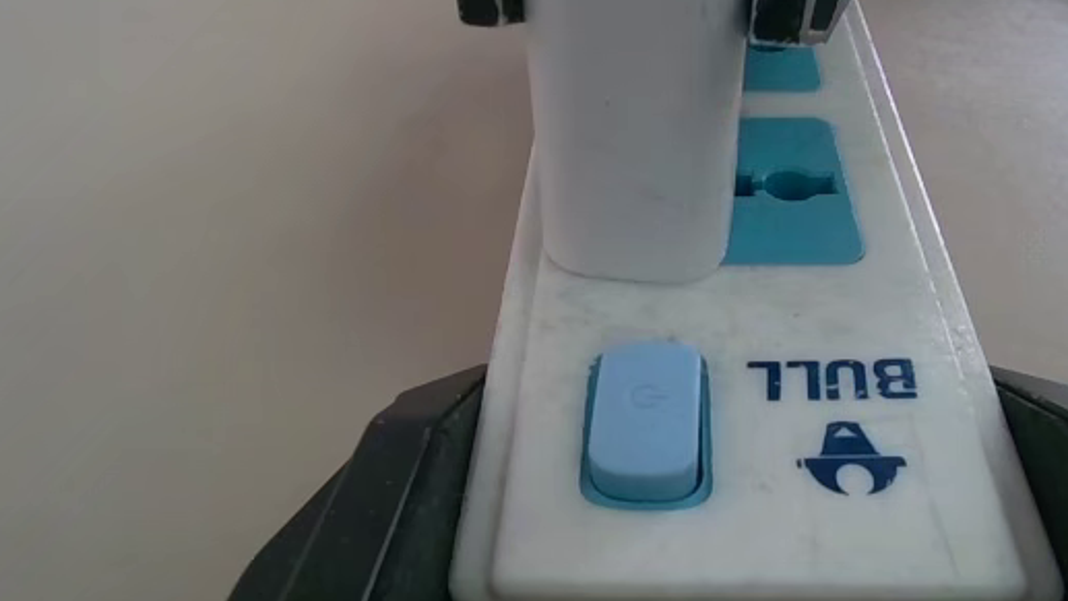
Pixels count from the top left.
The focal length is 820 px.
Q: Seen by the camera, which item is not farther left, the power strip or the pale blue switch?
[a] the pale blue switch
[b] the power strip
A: [b] the power strip
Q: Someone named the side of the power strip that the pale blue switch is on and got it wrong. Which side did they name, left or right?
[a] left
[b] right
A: [b] right
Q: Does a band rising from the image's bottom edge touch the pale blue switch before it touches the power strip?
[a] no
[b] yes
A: [a] no
